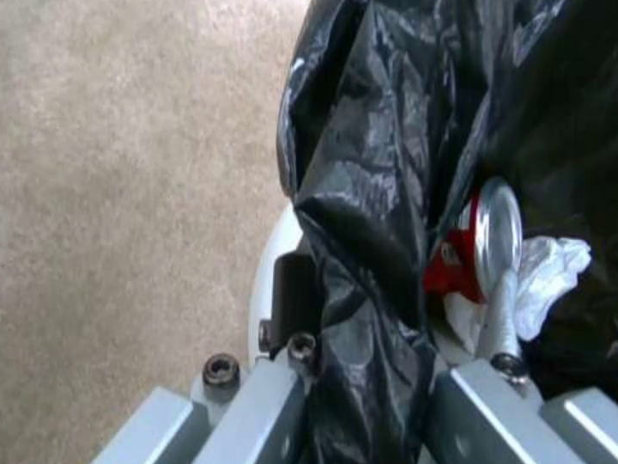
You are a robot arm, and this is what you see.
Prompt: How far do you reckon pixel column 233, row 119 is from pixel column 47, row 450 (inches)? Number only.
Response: 13.8

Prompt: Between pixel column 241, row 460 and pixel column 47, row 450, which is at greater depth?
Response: pixel column 47, row 450

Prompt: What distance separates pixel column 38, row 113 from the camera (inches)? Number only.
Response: 18.2

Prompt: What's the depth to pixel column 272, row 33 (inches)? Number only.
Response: 25.2

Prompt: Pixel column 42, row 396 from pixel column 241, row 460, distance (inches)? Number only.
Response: 15.1

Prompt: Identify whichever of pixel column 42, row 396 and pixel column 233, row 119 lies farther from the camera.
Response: pixel column 233, row 119

